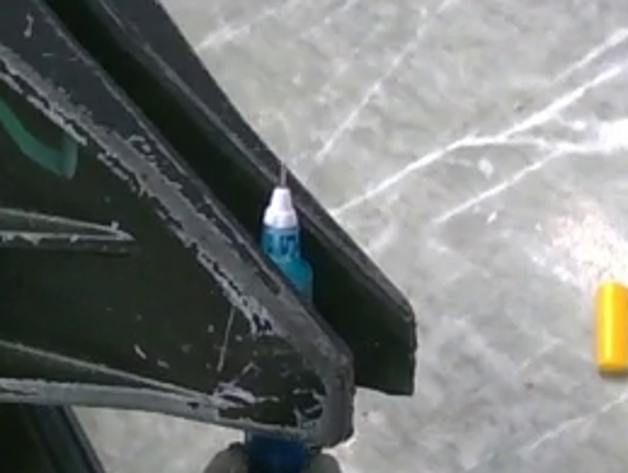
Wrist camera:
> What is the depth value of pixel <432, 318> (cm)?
38.2
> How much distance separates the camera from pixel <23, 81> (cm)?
11.9
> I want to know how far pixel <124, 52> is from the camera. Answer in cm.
13.3
